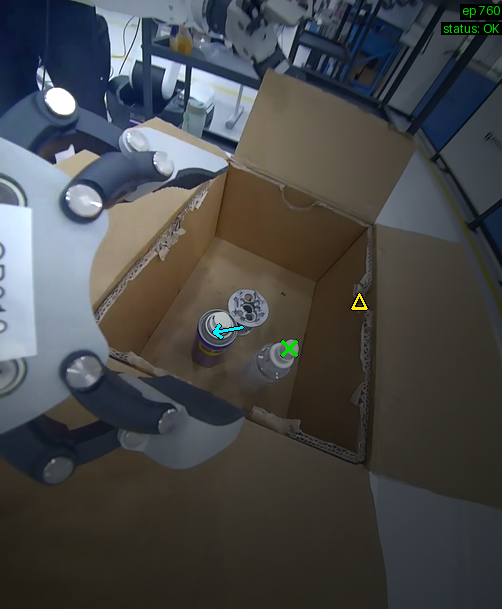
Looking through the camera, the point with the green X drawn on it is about 211 mm away.
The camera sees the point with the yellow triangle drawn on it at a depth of 263 mm.
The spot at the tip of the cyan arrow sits 239 mm from the camera.
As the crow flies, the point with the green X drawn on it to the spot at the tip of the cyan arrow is 79 mm.
